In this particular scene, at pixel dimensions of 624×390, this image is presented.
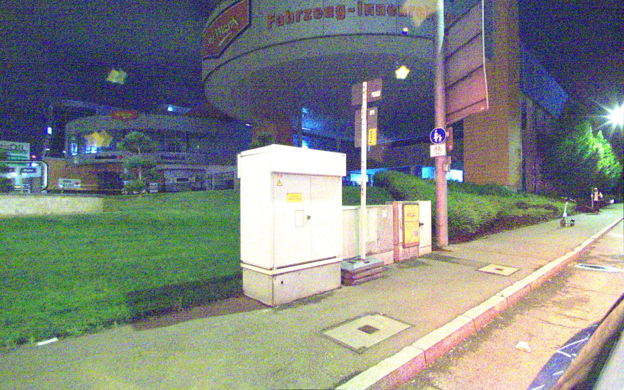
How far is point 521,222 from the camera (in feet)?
45.2

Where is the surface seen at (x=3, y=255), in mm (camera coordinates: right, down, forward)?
(-4144, 844, 4389)

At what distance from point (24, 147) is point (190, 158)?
26.1 meters

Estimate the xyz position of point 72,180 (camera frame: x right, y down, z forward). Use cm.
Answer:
(-3940, -180, 5408)

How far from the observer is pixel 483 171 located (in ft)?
82.5

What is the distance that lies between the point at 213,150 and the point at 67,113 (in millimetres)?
23996

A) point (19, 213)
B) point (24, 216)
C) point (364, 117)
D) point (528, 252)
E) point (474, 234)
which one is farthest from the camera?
point (474, 234)

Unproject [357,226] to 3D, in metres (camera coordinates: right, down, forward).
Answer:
(0.85, 0.58, 5.56)

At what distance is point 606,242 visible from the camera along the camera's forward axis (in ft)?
31.8

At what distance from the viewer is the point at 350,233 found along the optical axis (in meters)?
5.43

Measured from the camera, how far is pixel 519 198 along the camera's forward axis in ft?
58.7

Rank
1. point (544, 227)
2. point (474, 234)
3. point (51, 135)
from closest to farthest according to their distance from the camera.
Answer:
point (474, 234) < point (544, 227) < point (51, 135)

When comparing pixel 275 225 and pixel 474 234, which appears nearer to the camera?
pixel 275 225

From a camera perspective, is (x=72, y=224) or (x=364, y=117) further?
(x=72, y=224)

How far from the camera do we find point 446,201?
31.6ft

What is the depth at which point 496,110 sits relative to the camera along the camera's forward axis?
24536 mm

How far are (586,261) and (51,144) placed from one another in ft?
218

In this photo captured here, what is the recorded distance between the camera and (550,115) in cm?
4013

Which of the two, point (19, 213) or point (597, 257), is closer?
point (19, 213)

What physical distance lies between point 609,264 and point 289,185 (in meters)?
7.26

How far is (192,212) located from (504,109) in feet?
80.0

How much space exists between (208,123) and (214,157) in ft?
17.2

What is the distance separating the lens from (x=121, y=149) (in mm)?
12065
